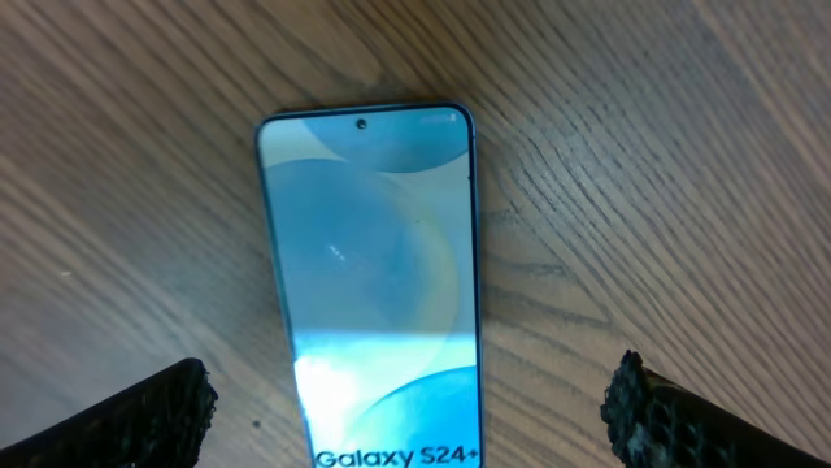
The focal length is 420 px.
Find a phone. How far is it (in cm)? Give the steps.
Pixel: (370, 272)
Endpoints: (278, 293), (476, 284)
Apparent span = √((476 - 278)² + (293 - 284)²) = 198 px
Actual span ≈ 8.0 cm
Distance from the camera = focal length × actual span / apparent span = 420 × 8.0 / 198 = 17.0 cm
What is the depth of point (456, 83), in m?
0.156
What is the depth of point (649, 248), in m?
0.172
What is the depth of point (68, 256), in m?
0.175
